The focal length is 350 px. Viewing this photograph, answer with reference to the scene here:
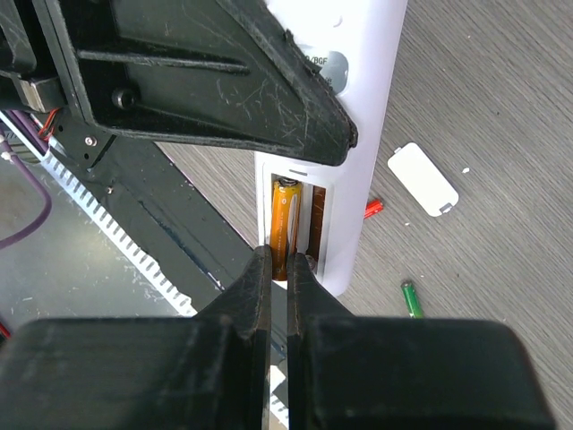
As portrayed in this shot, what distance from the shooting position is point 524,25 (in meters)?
0.235

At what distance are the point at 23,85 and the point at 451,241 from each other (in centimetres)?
28.9

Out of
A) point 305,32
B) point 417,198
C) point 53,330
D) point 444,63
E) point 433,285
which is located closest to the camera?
point 53,330

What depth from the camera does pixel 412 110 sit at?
0.270m

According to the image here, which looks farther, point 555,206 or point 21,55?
point 555,206

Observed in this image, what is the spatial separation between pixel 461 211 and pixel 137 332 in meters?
0.291

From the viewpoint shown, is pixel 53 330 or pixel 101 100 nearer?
pixel 53 330

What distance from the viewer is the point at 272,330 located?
0.365 metres

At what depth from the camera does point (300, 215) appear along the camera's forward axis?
5.32 inches

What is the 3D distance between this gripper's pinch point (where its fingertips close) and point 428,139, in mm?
183

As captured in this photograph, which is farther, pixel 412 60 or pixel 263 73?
pixel 412 60

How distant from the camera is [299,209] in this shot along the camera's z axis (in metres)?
0.133

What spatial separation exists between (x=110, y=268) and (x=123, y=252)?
0.102 ft

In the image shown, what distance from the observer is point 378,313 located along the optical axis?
0.326 meters

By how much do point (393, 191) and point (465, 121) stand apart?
74mm

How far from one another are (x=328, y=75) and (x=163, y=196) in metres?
0.299

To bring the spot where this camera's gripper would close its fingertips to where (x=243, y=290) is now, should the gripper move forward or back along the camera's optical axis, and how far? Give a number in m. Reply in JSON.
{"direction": "back", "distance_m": 0.054}

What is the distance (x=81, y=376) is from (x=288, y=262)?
0.351 feet

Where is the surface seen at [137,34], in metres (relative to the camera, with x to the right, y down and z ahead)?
(-0.044, -0.053, 0.102)

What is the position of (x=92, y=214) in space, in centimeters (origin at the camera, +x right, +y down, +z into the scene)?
(-22.0, 0.0, 39.2)

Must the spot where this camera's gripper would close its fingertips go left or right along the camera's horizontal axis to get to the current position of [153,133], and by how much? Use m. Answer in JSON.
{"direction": "left", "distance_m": 0.039}

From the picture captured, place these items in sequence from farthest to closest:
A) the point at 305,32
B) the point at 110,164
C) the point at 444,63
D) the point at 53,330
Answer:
1. the point at 110,164
2. the point at 444,63
3. the point at 305,32
4. the point at 53,330

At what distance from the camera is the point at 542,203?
0.261 metres

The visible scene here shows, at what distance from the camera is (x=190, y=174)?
0.344m

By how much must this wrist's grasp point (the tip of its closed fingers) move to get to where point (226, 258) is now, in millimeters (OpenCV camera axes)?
(-59, 26, 208)

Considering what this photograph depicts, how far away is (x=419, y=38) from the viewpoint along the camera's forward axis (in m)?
0.255

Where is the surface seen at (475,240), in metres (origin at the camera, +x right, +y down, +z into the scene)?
(0.153, 0.021, 0.283)
